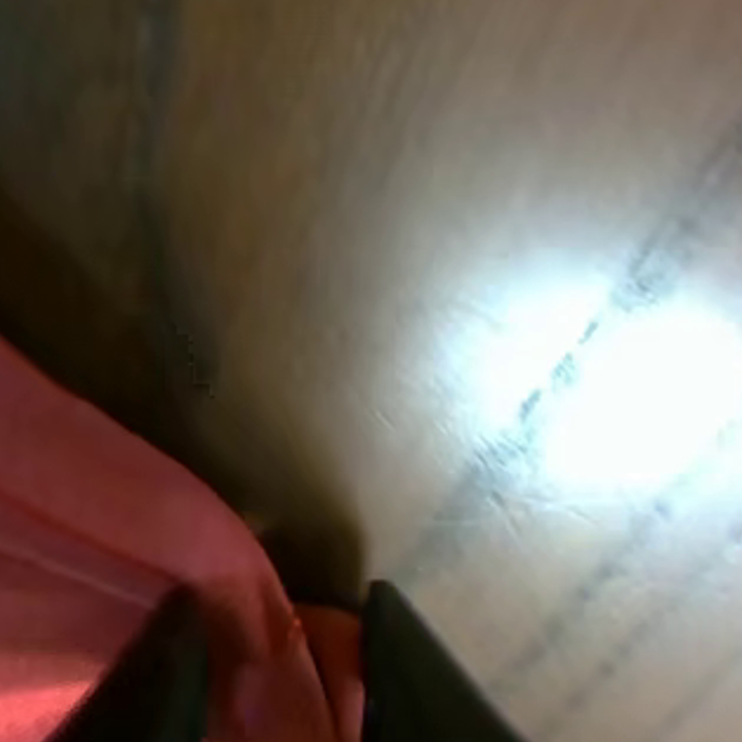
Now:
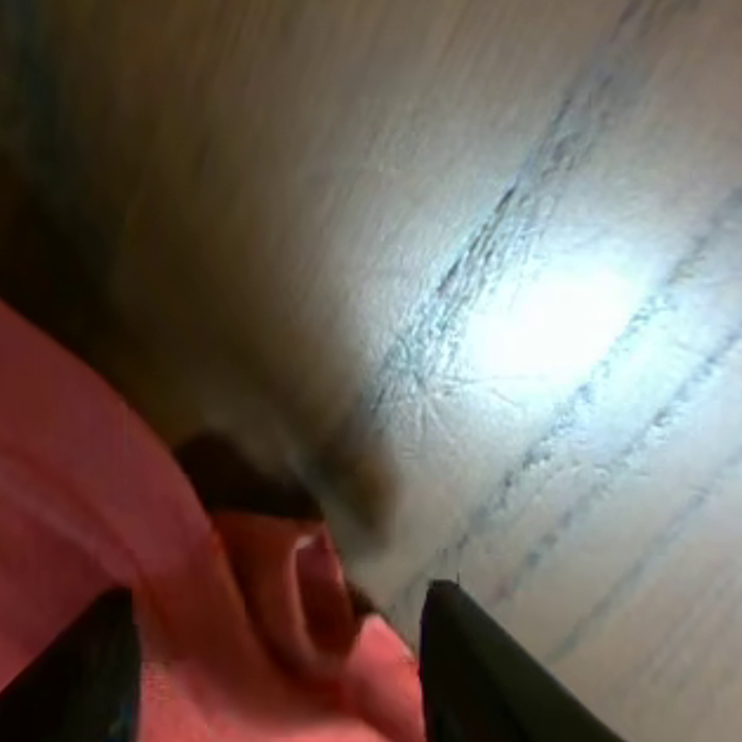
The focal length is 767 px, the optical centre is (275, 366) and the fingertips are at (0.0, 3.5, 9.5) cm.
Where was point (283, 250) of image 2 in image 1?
[371, 377]
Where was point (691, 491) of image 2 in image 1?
out of view
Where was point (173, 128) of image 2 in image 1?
[272, 265]
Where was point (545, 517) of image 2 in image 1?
[621, 630]
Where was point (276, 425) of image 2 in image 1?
[357, 540]
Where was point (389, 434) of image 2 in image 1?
[467, 550]
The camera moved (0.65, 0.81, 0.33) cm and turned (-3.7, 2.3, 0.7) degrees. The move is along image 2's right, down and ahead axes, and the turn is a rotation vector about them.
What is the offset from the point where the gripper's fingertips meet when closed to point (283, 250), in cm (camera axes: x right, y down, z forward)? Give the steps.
In image 1: (371, 377)
Lens distortion: small
Corrected for the turn = (371, 377) rotated by (3.7, -2.3, -0.7) degrees = (340, 327)
Shift in y = 327 - 250 = 77 px
Pixels from centre = 327 - 366 = -39 px
Depth = (focal length × move down - pixels from centre × move ahead) / shift = (767 × 0.81 - (-39) × 0.33) / 77 = (621.27 - (-12.87)) / 77 = 634.14 / 77 = 8.2 cm
Right of the camera = (x - centre x) × depth / focal length = (283 - 275) × 8.2 / 767 = 0.1 cm
Down from the camera = (y - centre y) × depth / focal length = (250 - 366) × 8.2 / 767 = -1.2 cm
Offset = (right, down, depth) - fingertips = (0.1, -1.2, 8.2) - (0.0, 3.5, 9.5) = (0.1, -4.7, -1.3) cm
Is that point where the fingertips would close? no
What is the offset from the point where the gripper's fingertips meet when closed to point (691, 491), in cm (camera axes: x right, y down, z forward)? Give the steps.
In image 1: out of view, so can't triangulate
Estimated depth ≈ 10.4 cm
Right of the camera = (x - centre x) × depth / focal length = (691 - 275) × 10.4 / 767 = 5.6 cm
Down from the camera = (y - centre y) × depth / focal length = (491 - 366) × 10.4 / 767 = 1.7 cm
Offset = (right, down, depth) - fingertips = (5.6, 1.7, 10.4) - (0.0, 3.5, 9.5) = (5.6, -1.8, 0.9) cm
Is that point where the fingertips would close? no
